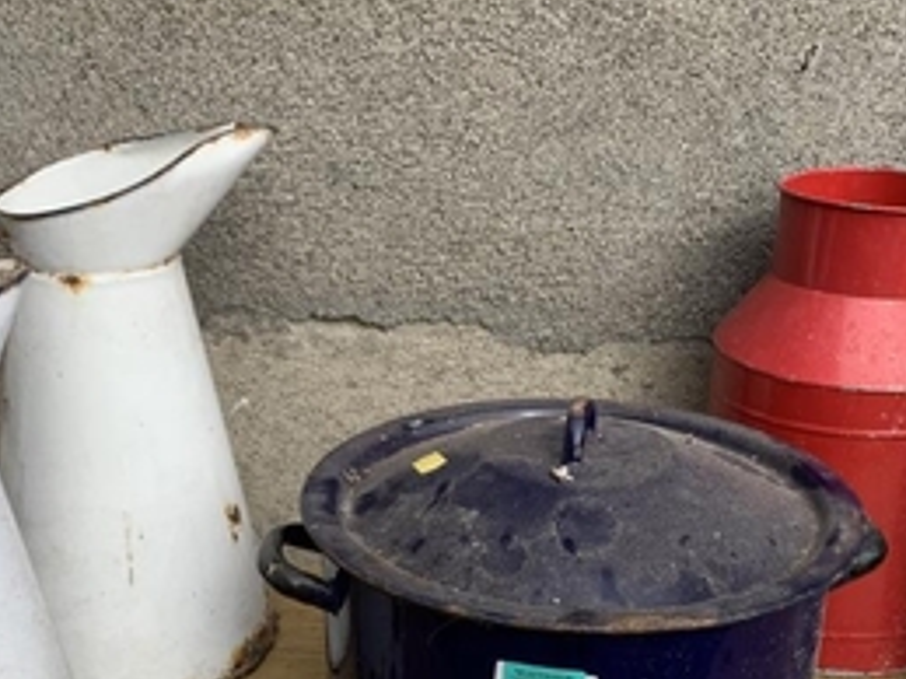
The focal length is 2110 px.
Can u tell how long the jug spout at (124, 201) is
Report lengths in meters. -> About 0.17 metres.
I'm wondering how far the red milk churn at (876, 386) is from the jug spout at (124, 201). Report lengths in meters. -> It's about 0.49 metres.
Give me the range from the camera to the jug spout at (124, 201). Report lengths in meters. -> It's roughly 1.27 metres from the lens.
